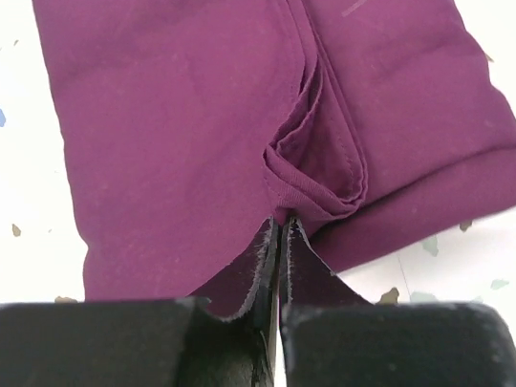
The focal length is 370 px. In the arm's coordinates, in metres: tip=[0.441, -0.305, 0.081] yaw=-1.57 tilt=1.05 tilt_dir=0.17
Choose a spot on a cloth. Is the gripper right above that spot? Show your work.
Cloth: at (245, 75)
Spot straight below the gripper: (301, 223)
Error right in the picture ≈ -0.032 m
Error up in the picture ≈ 0.076 m
Picture right, in the arm's axes = (cos(yaw), sin(yaw)) = (cos(-1.57), sin(-1.57)) = (0.001, -1.000)
Picture up, in the arm's axes = (-sin(yaw), cos(yaw)) = (1.000, 0.001)
Move = error right · picture right + error up · picture up = -0.032 · (0.001, -1.000) + 0.076 · (1.000, 0.001) = (0.076, 0.032) m
Target = tip + move = (0.441, -0.305) + (0.076, 0.032) = (0.517, -0.273) m
Distance to move = √(0.076² + 0.032²) = 0.082 m
Lined up (within 0.02 m)? 0.082 ≥ 0.02, so no
